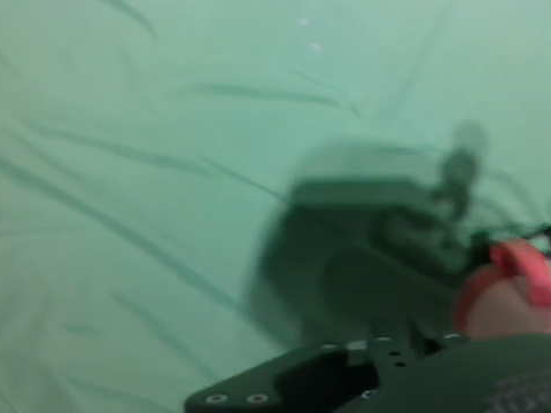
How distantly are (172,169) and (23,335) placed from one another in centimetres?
19.9

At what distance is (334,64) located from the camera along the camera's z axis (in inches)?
16.05

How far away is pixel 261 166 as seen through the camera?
1.402ft

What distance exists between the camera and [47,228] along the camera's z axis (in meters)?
0.45

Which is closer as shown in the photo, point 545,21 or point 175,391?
point 545,21

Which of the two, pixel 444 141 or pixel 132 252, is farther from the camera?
pixel 132 252

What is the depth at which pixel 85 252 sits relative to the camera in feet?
1.48

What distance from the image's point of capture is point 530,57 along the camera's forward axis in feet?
1.30

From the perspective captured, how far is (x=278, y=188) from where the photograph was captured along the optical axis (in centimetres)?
43.0

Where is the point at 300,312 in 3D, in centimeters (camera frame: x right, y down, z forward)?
(2.2, 9.3, 45.3)

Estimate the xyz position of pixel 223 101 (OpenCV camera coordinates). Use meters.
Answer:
(-0.041, -0.084, 0.419)

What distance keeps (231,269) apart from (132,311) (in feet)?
0.31

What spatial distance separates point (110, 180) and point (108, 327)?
13.0 centimetres

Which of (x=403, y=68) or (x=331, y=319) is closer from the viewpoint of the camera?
(x=403, y=68)

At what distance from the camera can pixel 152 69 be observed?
41.7 centimetres

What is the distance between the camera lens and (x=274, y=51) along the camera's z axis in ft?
1.34

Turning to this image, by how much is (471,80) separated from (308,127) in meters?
0.13

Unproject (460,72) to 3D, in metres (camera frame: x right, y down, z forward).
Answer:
(0.146, -0.106, 0.402)

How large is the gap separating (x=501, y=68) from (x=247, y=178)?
0.723ft

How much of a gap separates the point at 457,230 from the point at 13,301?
1.257 feet

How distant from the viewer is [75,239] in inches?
17.66
